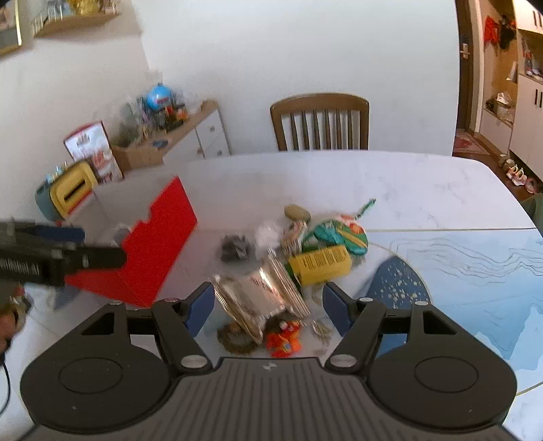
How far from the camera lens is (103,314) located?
73 mm

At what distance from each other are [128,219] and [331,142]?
0.980 metres

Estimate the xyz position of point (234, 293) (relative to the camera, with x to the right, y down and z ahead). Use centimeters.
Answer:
(-3.9, 7.6, 27.9)

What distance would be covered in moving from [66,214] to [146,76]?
0.932 meters

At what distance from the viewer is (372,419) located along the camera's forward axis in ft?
0.118

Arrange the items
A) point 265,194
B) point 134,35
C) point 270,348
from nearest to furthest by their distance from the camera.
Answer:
point 270,348 → point 265,194 → point 134,35

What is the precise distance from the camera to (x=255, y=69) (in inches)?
41.55

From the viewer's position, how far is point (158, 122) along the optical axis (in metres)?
1.013

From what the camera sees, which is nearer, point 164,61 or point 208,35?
point 208,35

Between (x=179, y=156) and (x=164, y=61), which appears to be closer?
(x=179, y=156)

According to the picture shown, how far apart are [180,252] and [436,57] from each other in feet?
4.385

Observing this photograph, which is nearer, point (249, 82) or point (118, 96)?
point (118, 96)

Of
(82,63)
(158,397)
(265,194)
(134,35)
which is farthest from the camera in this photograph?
(134,35)

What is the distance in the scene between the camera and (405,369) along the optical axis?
48 millimetres

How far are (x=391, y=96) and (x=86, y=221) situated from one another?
130.4 cm

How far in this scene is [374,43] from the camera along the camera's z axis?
0.858 meters

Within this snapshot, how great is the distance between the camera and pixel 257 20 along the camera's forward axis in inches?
34.81

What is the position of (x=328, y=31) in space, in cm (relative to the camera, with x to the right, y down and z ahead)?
(26.6, -87.8, 87.2)

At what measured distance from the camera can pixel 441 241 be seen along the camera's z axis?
1.100ft

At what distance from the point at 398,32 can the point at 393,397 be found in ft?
4.309

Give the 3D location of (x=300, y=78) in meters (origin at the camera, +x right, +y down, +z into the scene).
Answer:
(0.148, -0.705, 1.054)

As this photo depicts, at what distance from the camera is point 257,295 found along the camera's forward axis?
275 millimetres

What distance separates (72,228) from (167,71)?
1286 millimetres
